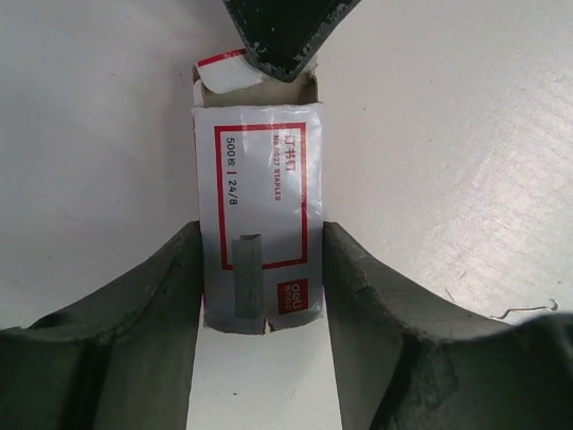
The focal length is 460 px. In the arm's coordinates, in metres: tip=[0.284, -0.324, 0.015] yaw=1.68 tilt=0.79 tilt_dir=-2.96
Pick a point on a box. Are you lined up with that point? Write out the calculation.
Box: at (257, 112)
Spot straight below the gripper: (263, 232)
Gap right in the picture ≈ 0.000 m
Gap up in the picture ≈ 0.037 m
Picture right, in the arm's axes = (cos(yaw), sin(yaw)) = (cos(1.68), sin(1.68)) = (-0.109, 0.994)
Picture up, in the arm's axes = (-sin(yaw), cos(yaw)) = (-0.994, -0.109)
Move = gap right × picture right + gap up × picture up = 0.000 × (-0.109, 0.994) + 0.037 × (-0.994, -0.109) = (-0.037, -0.004) m
Target = tip + move = (0.284, -0.324) + (-0.037, -0.004) = (0.247, -0.328) m
Distance to move = √((-0.037)² + (-0.004)²) = 0.037 m
Lined up (within 0.02 m)? 0.037 ≥ 0.02, so no
